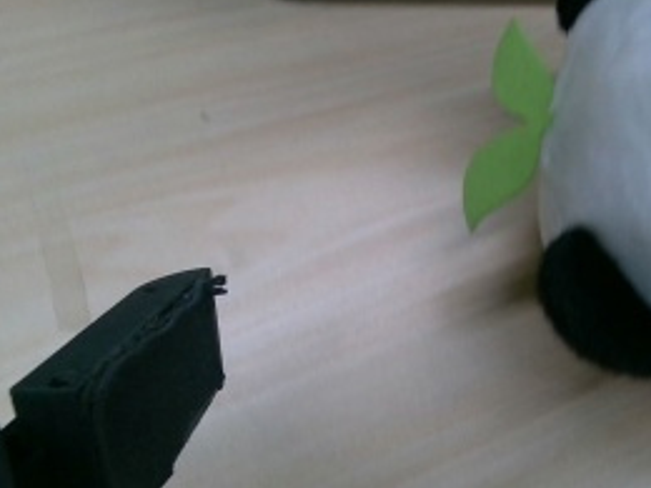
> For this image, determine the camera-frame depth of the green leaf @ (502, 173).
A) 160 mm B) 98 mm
A
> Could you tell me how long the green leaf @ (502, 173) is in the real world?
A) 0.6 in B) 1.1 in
B
